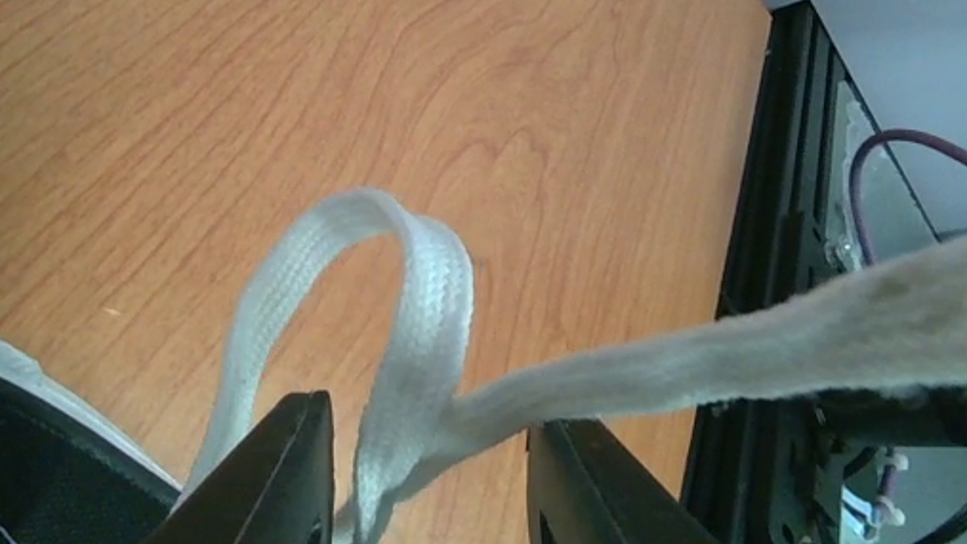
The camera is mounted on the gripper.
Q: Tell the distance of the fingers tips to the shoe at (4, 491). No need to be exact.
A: 0.07 metres.
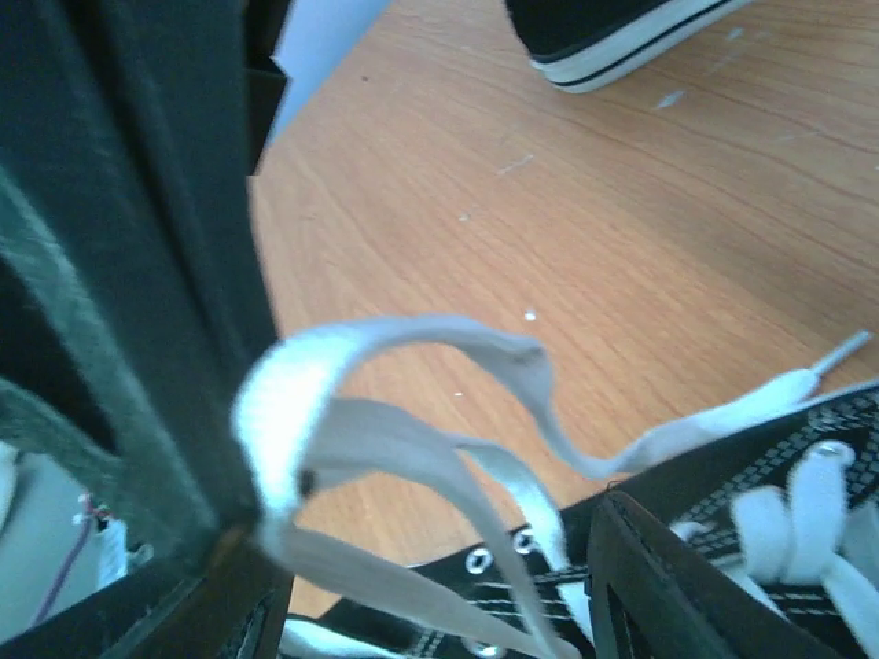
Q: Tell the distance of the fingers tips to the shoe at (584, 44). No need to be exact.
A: 0.26 metres.
